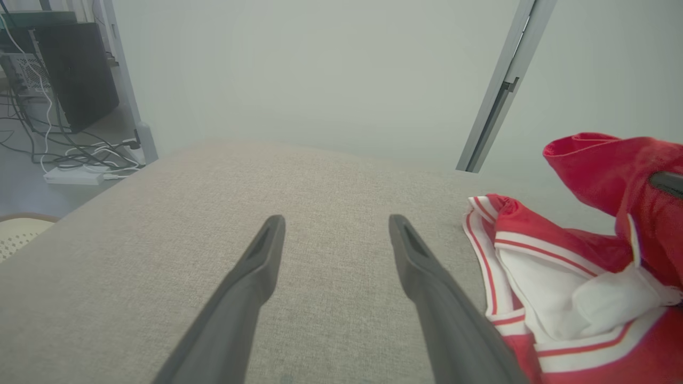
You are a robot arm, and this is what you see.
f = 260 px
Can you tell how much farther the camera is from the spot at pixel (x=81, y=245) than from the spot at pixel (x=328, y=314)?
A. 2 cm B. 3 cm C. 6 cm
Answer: B.
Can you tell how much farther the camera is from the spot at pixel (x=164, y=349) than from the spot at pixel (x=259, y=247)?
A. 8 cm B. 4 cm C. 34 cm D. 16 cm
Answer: A.
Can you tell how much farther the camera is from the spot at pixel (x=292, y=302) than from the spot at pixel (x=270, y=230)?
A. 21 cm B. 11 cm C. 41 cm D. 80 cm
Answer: B.
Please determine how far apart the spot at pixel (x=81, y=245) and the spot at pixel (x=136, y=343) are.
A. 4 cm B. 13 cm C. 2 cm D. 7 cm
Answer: B.
